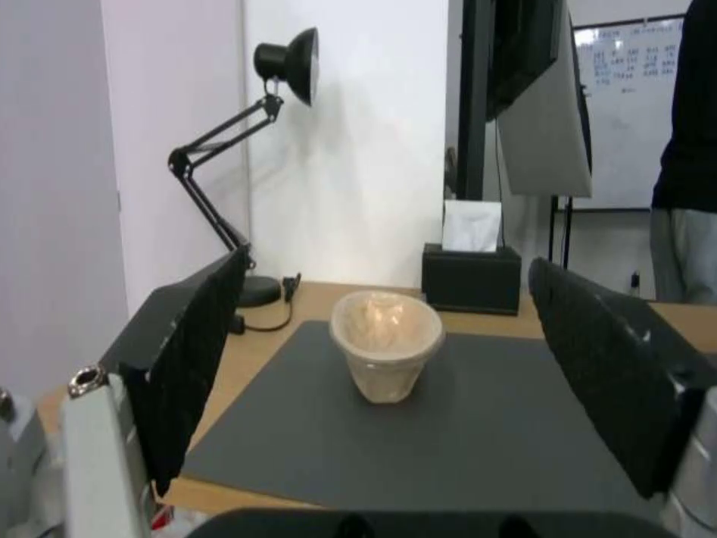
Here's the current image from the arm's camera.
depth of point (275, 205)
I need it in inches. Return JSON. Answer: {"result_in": 39.6}
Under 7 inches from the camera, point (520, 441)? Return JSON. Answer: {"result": false}
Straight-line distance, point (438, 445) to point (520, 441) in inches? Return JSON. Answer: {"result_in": 3.6}
